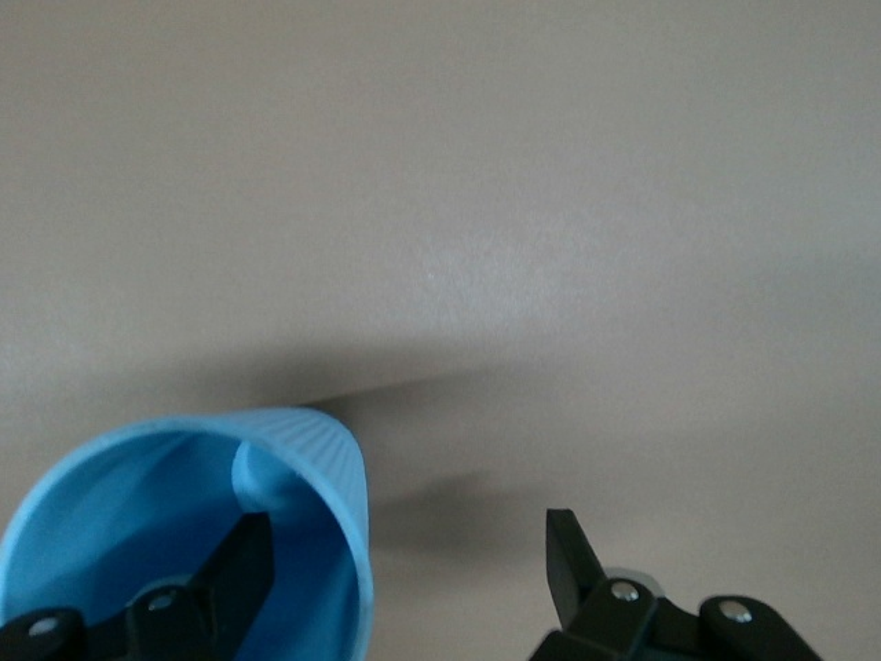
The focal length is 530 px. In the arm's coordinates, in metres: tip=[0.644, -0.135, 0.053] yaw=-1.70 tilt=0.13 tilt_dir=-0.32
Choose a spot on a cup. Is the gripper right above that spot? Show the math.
Cup: pixel (139, 511)
Where the gripper would land: (413, 479)
Offset right in the image ≈ -0.082 m
Offset up in the image ≈ 0.005 m (measured in the arm's xy plane; from this camera angle, the point appears below the landing spot)
Image right, in the arm's axes = (cos(yaw), sin(yaw)) = (cos(-1.70), sin(-1.70)) = (-0.129, -0.992)
Image up, in the arm's axes = (-sin(yaw), cos(yaw)) = (0.992, -0.129)
Move = offset right * image right + offset up * image up = -0.082 * (-0.129, -0.992) + 0.005 * (0.992, -0.129) = (0.016, 0.081) m
New position = tip + move = (0.644, -0.135) + (0.016, 0.081) = (0.660, -0.054) m
Length of the move = sqrt(0.016^2 + 0.081^2) = 0.083 m
Lined up (within 0.02 m)? 0.083 >= 0.02, so no
